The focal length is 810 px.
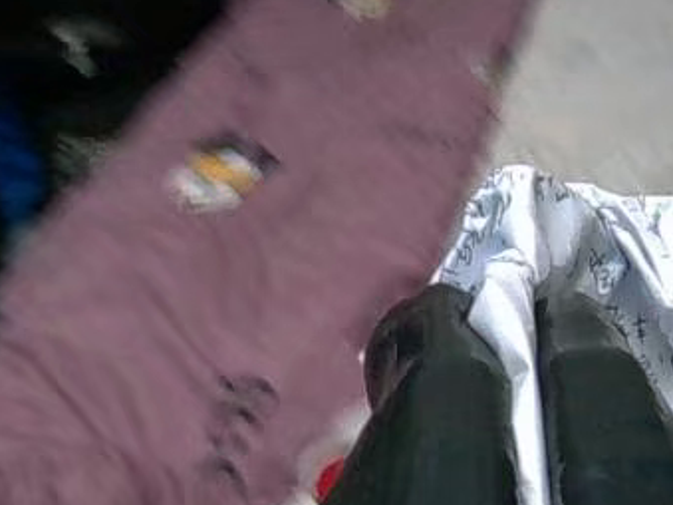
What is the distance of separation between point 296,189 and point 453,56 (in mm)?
307

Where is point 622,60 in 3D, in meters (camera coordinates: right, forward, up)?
(0.363, 1.003, 0.244)

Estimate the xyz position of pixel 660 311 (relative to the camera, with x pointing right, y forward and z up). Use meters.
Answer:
(0.043, 0.104, -0.008)

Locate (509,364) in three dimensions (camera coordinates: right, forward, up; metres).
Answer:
(0.016, 0.074, -0.011)

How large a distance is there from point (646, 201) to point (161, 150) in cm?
88.4

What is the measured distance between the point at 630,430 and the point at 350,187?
2.507 ft

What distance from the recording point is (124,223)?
842 millimetres

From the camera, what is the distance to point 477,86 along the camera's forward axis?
37.11 inches

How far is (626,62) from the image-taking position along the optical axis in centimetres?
99.6

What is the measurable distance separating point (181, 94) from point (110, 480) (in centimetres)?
62.0

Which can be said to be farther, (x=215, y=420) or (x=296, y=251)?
(x=296, y=251)

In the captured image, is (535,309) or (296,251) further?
(296,251)

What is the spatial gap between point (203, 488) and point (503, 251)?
48.4cm

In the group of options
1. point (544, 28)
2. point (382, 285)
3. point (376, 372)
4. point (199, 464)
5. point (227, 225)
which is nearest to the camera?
point (376, 372)

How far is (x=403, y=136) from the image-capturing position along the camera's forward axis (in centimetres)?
88.5

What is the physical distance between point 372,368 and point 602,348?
2.5 cm

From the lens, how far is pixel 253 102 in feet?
3.274

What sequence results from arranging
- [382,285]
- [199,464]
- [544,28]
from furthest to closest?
[544,28] > [382,285] > [199,464]

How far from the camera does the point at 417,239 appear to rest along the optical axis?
29.20 inches

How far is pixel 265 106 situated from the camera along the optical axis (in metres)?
0.985

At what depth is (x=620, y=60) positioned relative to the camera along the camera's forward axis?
1.003m

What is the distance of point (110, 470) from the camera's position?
1.739ft

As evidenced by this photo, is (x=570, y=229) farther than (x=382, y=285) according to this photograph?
No
